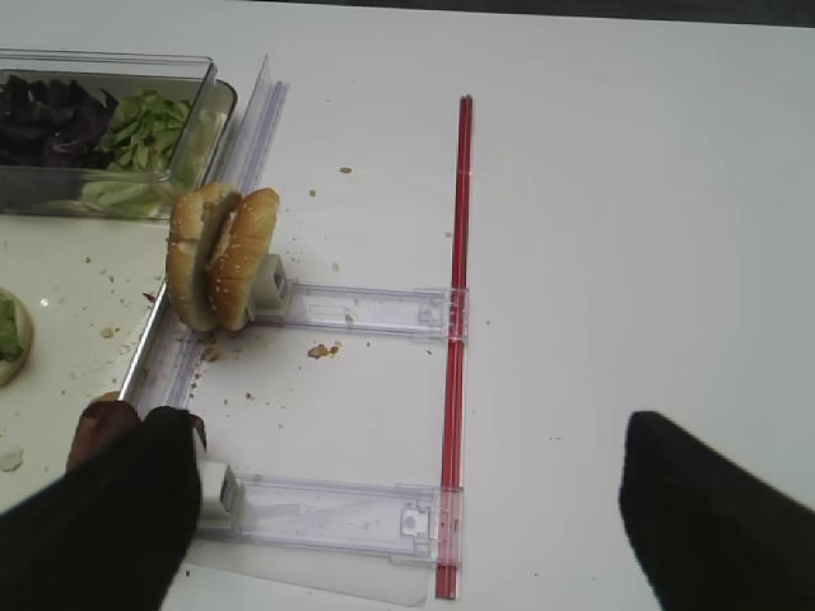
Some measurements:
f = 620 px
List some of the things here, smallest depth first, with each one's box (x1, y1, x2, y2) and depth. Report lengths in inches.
- red rod: [436, 95, 472, 600]; 12.3 in
- clear plastic rail: [197, 475, 462, 565]; 12.9 in
- clear plastic rail: [251, 283, 466, 341]; 16.0 in
- clear plastic container: [0, 50, 237, 218]; 17.5 in
- purple lettuce: [0, 76, 117, 169]; 19.0 in
- clear plastic rail: [218, 56, 288, 193]; 19.2 in

